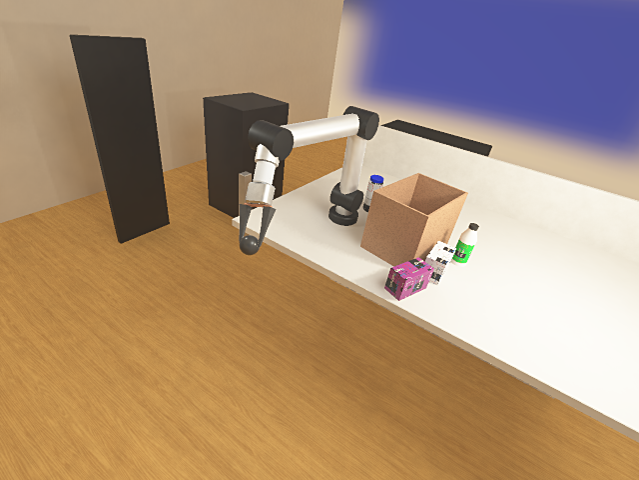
<question>Who's closer to the camera, the surface at (333,218) or the ball @ (249,245)? Use a full sentence.</question>
<answer>Between the surface at (333,218) and the ball @ (249,245), the one more in the foreground is the ball @ (249,245).</answer>
<question>Who's closer to the camera, the surface at (331,294) or the surface at (451,221)? Use a full sentence.</question>
<answer>Between the surface at (331,294) and the surface at (451,221), the one more in the foreground is the surface at (451,221).</answer>
<question>Who's closer to the camera, the surface at (302,339) or the bottle @ (465,245)? Use a full sentence.</question>
<answer>Between the surface at (302,339) and the bottle @ (465,245), the one more in the foreground is the bottle @ (465,245).</answer>
<question>Who's closer to the camera, the surface at (243,278) or the surface at (445,248)? Use a full sentence.</question>
<answer>Between the surface at (243,278) and the surface at (445,248), the one more in the foreground is the surface at (445,248).</answer>
<question>How far does the camera sit from the surface at (310,125), in centimeters? No need to be exact. Use a full sentence.</question>
<answer>The distance from the camera to the surface at (310,125) is 101 centimeters.</answer>
<question>What is the distance between the camera and the box @ (439,260), in centimeters? No need to be exact. Use a full sentence.</question>
<answer>In camera coordinates, the box @ (439,260) has a depth of 105 centimeters.</answer>
